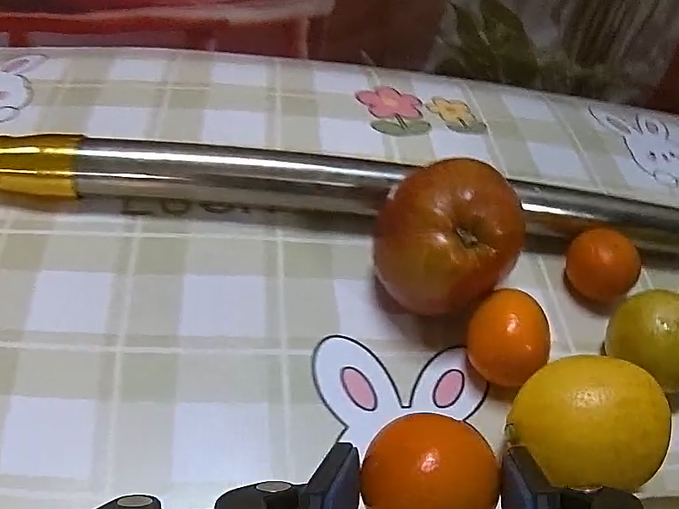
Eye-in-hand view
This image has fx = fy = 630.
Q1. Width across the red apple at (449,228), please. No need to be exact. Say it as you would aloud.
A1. Seven centimetres

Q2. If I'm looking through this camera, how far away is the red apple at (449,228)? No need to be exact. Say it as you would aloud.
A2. Twenty-three centimetres

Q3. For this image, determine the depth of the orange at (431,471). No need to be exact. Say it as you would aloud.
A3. Fourteen centimetres

